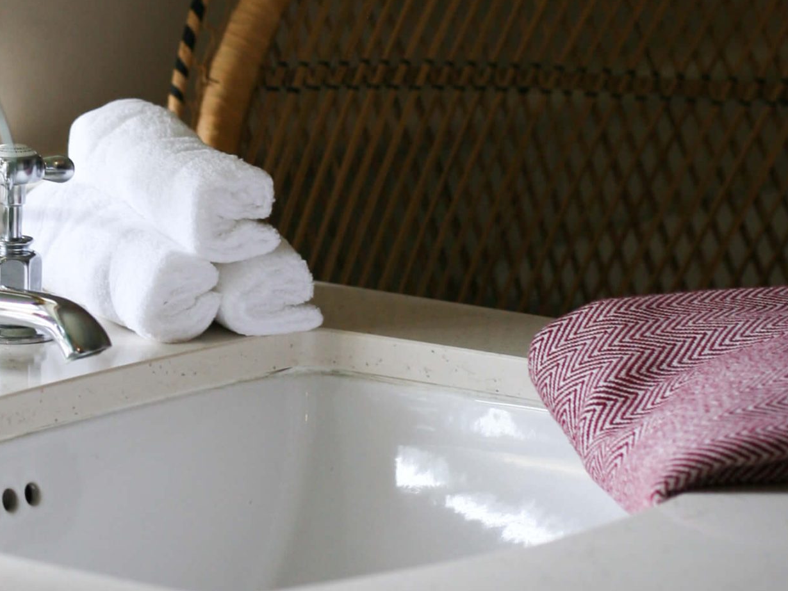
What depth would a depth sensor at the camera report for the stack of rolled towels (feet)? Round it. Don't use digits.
six feet

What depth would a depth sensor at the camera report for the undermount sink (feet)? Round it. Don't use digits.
six feet

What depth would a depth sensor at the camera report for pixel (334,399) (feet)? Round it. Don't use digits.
six feet

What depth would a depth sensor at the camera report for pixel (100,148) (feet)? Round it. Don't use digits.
six feet

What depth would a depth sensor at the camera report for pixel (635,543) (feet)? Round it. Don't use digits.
five feet

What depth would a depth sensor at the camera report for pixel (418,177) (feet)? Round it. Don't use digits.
seven feet

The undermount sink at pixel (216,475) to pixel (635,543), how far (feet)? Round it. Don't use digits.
one foot

